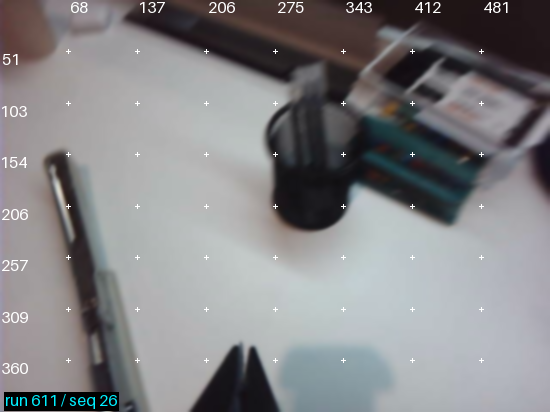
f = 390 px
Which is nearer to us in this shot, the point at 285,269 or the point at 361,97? the point at 285,269
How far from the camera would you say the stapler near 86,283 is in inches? 13.9 inches
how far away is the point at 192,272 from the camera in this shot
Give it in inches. 15.1 inches
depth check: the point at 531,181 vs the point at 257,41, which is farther the point at 257,41
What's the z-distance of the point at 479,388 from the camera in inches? 12.6 inches
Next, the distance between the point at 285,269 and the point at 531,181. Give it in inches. 11.0 inches
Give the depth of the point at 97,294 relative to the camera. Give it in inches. 13.7 inches
